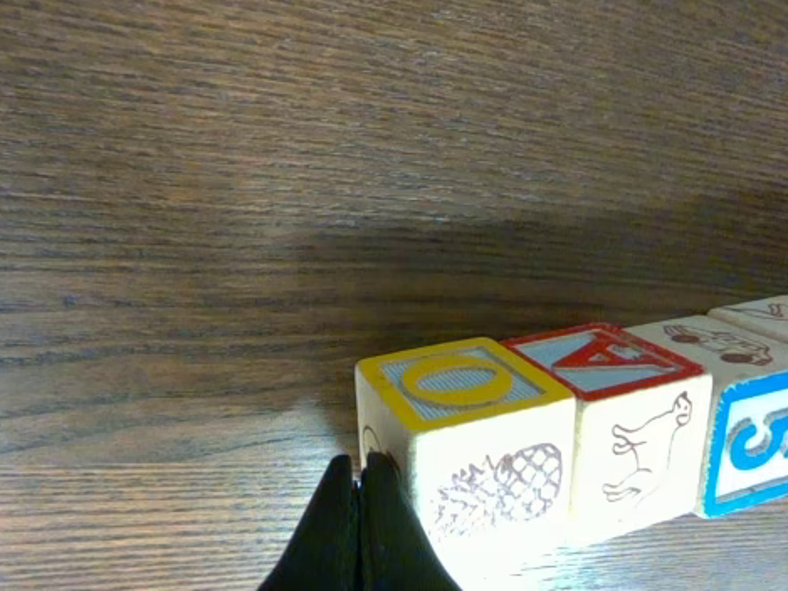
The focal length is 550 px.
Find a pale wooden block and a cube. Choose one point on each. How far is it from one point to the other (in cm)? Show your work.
Pale wooden block: at (640, 390), depth ≈ 9.4 cm
Cube: at (772, 378), depth ≈ 10.4 cm
Offset in the image plane ≈ 3.0 cm
Depth offset = 10.4 - 9.4 = 1.0 cm
Distance = √(offset in the image plane² + depth offset²) = √(3.0² + 1.0²) = 3.2 cm
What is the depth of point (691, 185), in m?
0.124
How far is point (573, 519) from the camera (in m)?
0.096
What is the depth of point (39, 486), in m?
0.097
